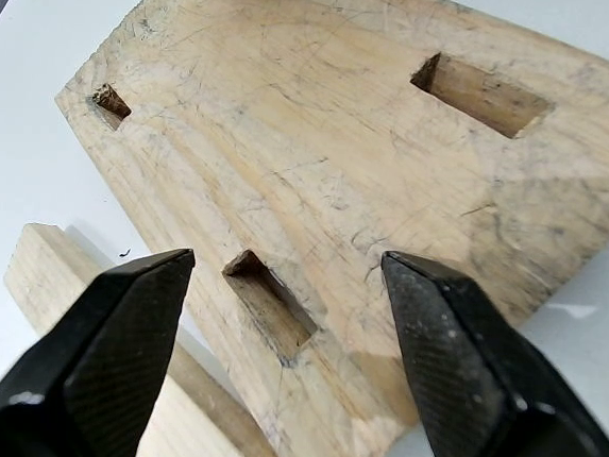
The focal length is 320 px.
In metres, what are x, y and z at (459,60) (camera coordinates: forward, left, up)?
(0.107, -0.050, 0.054)

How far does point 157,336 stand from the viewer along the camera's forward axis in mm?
76

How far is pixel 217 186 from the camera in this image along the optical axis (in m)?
0.124

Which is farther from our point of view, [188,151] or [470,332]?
[188,151]

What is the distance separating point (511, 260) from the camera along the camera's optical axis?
8.7 cm

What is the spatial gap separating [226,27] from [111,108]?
0.074m

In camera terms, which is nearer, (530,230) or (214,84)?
(530,230)

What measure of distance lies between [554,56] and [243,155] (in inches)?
4.03

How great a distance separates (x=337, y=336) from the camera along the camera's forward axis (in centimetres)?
9.4

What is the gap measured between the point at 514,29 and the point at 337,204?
0.249ft

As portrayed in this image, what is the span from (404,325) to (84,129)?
172 mm

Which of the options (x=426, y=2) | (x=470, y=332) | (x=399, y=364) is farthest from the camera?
(x=426, y=2)

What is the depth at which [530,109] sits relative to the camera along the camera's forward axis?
0.336ft

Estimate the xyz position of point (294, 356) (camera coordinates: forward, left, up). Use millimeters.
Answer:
(95, 3, -39)

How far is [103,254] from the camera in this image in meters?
0.163

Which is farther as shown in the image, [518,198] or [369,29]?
[369,29]

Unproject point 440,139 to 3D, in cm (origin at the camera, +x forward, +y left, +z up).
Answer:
(10.3, -4.2, 2.7)

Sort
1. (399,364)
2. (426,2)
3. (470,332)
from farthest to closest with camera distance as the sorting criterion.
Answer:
1. (426,2)
2. (399,364)
3. (470,332)

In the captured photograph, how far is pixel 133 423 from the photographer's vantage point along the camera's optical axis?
0.215 feet

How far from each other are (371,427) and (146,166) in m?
0.129

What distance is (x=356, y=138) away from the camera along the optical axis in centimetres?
11.2

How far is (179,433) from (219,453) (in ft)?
0.057

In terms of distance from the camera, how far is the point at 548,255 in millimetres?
85
